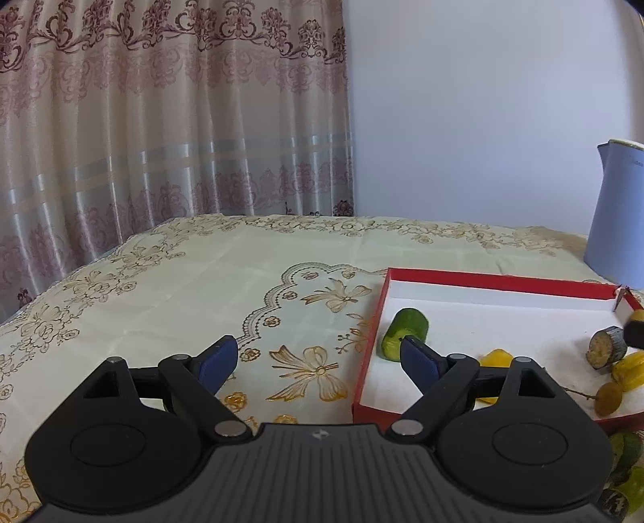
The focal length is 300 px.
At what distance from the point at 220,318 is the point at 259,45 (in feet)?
2.995

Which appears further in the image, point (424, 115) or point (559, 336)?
point (424, 115)

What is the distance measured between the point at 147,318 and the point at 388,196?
110.9cm

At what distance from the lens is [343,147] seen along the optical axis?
1.232 m

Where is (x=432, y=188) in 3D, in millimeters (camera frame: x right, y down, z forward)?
(442, -313, 1103)

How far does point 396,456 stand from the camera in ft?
0.170

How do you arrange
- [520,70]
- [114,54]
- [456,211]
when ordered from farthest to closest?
[456,211] > [520,70] > [114,54]

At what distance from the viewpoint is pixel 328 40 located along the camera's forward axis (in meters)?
1.020

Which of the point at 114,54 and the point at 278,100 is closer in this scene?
the point at 114,54

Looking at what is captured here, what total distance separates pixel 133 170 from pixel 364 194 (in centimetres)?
93.4

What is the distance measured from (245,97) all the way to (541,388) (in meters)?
0.986

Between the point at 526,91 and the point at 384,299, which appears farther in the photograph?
the point at 526,91

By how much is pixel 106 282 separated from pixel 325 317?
1.114ft

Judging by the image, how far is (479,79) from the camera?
81.0 centimetres

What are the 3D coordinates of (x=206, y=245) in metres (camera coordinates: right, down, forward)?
(-0.193, -0.037, 0.488)

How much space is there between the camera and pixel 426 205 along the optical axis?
1.149 meters

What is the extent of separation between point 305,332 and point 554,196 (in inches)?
41.45

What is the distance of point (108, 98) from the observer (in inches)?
19.98

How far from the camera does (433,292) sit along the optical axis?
303mm

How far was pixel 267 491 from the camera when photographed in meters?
0.043

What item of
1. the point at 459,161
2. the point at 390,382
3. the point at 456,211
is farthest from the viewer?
the point at 456,211

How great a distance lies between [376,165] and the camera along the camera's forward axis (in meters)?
1.205

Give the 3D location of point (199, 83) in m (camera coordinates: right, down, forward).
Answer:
(-0.364, -0.557, 0.736)
